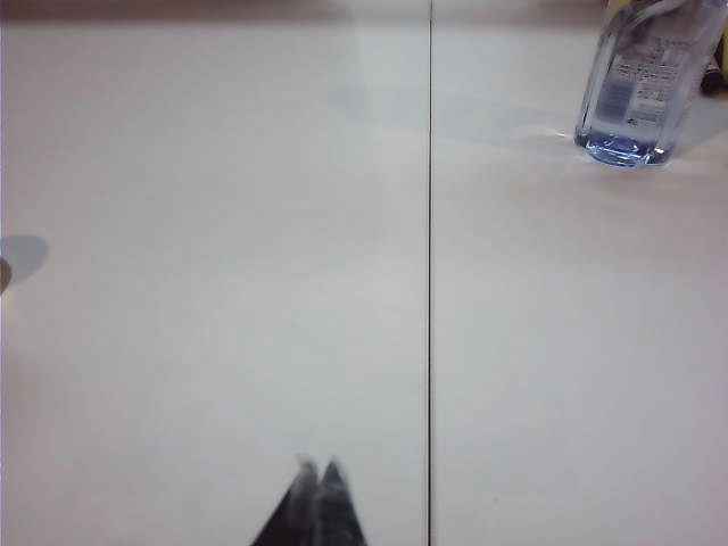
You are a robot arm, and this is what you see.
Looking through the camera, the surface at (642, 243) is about 290mm away.
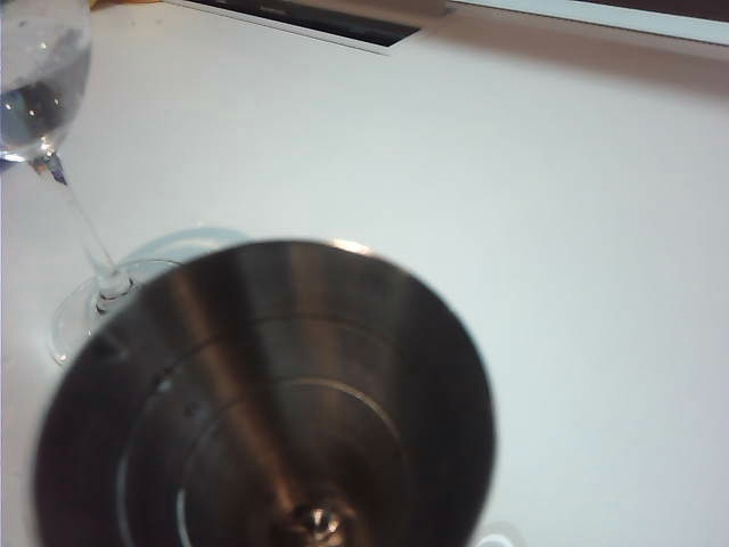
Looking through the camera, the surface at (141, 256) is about 294mm away.
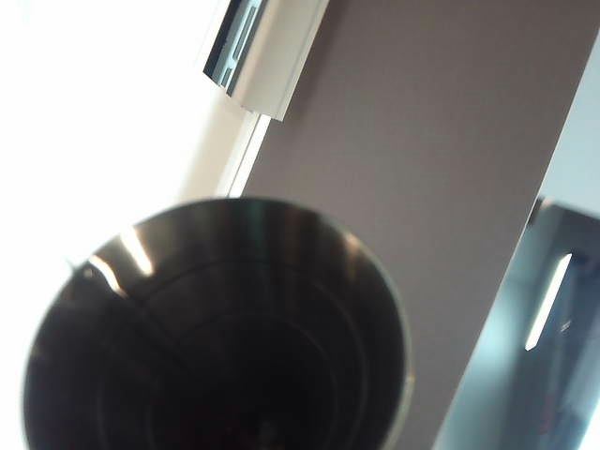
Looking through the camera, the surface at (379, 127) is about 501mm away.
